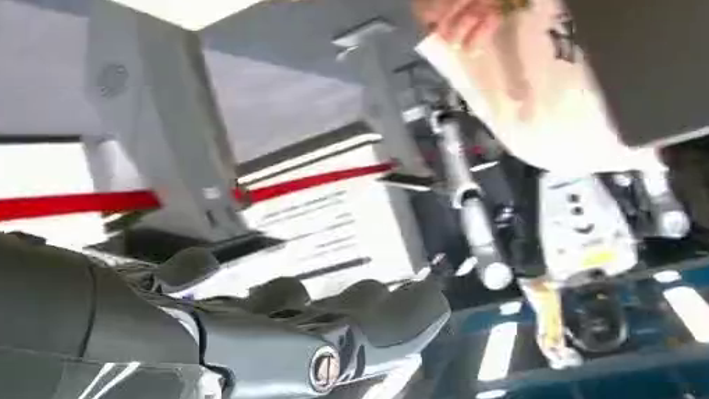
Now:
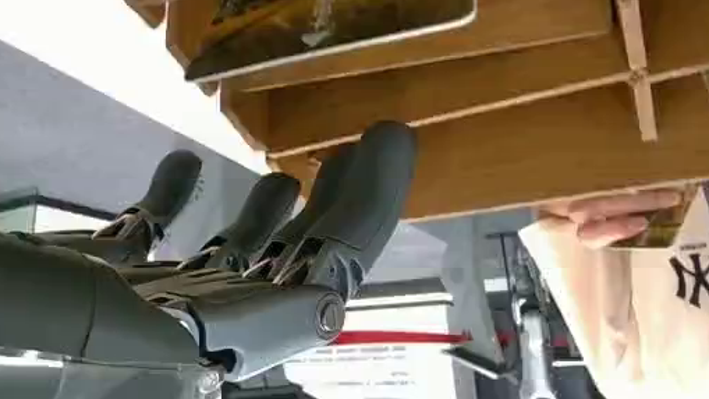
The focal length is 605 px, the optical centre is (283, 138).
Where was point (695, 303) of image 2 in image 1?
[571, 60]
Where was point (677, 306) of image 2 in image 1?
[558, 65]
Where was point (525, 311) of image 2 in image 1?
[441, 120]
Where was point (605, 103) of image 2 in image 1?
out of view
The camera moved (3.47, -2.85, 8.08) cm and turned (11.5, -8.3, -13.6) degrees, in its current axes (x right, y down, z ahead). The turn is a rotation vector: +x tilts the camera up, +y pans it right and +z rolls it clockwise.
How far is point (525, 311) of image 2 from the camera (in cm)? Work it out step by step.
Same point in image 1: (441, 120)
Lens distortion: small
With the camera's turn undone = (441, 120) rotated by (-11.5, 8.3, 13.6) degrees = (528, 295)
Parallax in y = 295 − 311 = -16 px
Pixels from centre = 295 − 138 = 157 px
Depth = (focal length × move down − pixels from centre × move ahead) ÷ parallax = (605 × (-2.85) − 157 × 8.08) ÷ (-16) = (-1724.25 − 1268.56) ÷ (-16) = -2992.81 ÷ (-16) = 187.1 cm
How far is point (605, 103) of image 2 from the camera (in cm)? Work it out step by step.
Same point in image 1: out of view, so can't triangulate
Depth by eye ≈ 16.7 cm
